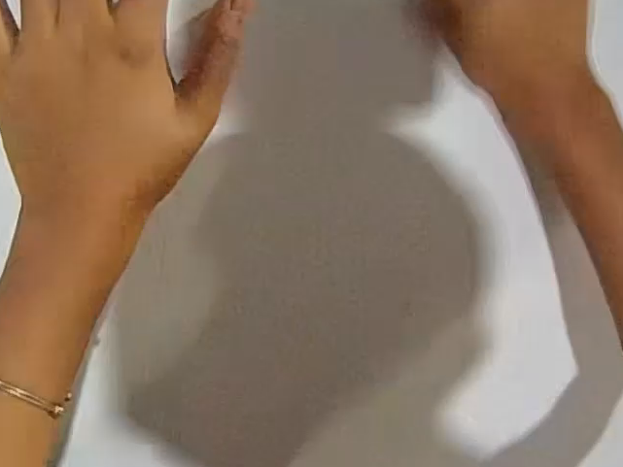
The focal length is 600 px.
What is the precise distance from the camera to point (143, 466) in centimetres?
36.7

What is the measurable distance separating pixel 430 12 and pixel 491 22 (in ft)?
0.11

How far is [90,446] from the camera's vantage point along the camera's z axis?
34.6 cm

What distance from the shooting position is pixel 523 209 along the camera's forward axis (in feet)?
1.07

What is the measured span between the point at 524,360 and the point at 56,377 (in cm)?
31.3

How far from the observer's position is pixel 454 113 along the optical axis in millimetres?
288

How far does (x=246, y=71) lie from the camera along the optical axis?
257 mm

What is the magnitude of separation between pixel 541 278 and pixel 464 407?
0.372ft

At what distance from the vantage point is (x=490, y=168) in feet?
1.01

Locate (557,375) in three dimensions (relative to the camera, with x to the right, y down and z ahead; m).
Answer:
(0.190, 0.108, 0.423)

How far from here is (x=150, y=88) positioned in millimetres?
224

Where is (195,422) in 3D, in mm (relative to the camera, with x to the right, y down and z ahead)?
(-71, 118, 355)

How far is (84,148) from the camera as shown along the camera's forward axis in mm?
218

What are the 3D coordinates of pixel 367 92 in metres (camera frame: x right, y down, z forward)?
(0.027, -0.065, 0.273)

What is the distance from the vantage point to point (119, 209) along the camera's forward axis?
0.746 ft
